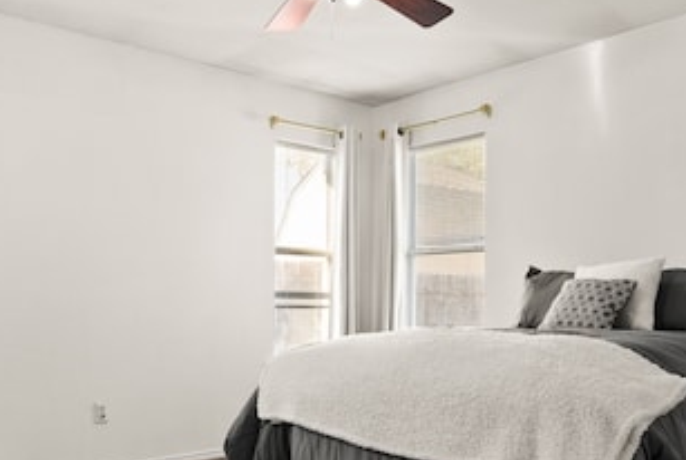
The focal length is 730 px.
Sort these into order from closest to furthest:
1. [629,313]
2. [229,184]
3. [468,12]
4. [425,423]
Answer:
[425,423]
[629,313]
[468,12]
[229,184]

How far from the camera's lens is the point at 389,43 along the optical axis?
4.37 m

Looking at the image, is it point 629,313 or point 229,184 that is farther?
point 229,184

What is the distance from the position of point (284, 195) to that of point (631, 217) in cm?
229

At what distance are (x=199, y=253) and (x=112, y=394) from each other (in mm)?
1013

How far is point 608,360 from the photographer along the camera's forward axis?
82.1 inches

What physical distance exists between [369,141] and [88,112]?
7.23 ft

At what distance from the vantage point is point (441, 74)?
4.98 m

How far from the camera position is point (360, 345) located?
2.70 m

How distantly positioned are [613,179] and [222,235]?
2373mm

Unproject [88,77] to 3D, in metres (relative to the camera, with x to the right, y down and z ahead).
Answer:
(-1.42, -0.84, 4.21)

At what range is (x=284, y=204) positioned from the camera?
5166mm

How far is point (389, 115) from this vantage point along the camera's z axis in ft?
18.4

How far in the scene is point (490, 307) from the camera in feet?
15.6

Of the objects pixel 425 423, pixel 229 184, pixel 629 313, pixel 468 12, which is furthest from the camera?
pixel 229 184

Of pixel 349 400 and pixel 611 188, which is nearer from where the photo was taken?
pixel 349 400

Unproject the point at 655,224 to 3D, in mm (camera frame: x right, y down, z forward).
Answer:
(1664, -20, 3926)

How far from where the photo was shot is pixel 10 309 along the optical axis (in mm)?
3814

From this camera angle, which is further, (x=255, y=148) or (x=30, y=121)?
(x=255, y=148)

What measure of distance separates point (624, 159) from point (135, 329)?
2935mm

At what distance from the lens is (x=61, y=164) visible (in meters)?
4.05

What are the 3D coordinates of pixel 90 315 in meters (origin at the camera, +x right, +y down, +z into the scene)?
(-1.42, 0.49, 4.10)

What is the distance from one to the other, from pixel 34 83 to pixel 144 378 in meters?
1.73
